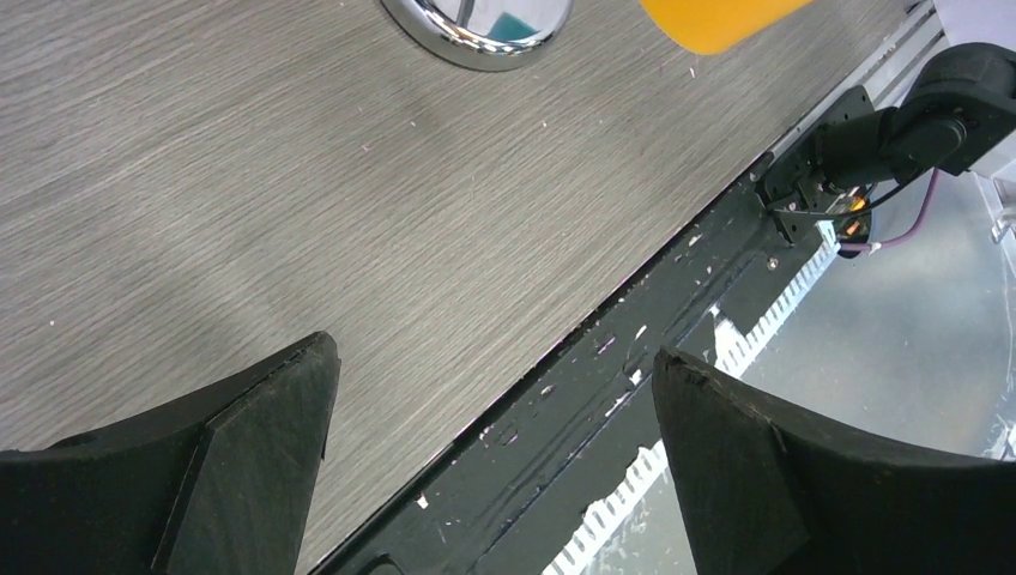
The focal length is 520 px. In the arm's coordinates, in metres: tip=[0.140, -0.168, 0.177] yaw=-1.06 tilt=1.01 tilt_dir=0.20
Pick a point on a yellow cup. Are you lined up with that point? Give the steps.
Yellow cup: at (707, 24)
Going straight down, the gripper lands at: (370, 337)
Error right in the image ~ 0.064 m
Error up in the image ~ 0.105 m
Image right, in the arm's axes = (cos(yaw), sin(yaw)) = (cos(-1.06), sin(-1.06)) = (0.489, -0.872)
Image up, in the arm's axes = (-sin(yaw), cos(yaw)) = (0.872, 0.489)
Move = error right * image right + error up * image up = 0.064 * (0.489, -0.872) + 0.105 * (0.872, 0.489) = (0.123, -0.004) m
Target = tip + move = (0.140, -0.168) + (0.123, -0.004) = (0.263, -0.172) m
Length of the move = sqrt(0.123**2 + (-0.004)**2) = 0.123 m
Lined up (within 0.02 m)? 0.123 >= 0.02, so no
